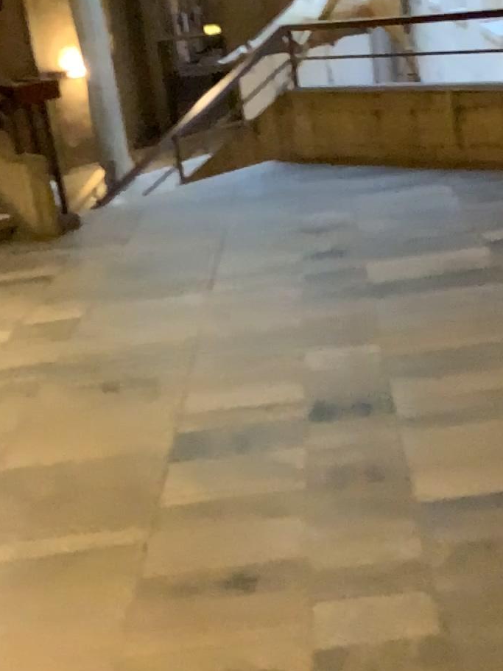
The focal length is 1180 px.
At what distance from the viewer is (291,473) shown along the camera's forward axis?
11.8 feet

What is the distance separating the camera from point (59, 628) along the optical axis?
2937 millimetres

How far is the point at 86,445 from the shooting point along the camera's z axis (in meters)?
4.07

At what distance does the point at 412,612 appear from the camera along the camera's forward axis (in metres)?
2.74

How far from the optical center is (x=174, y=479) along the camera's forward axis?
12.1ft

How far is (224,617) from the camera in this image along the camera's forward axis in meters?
2.86

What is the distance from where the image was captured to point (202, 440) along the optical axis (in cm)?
393

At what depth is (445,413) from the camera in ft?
12.5
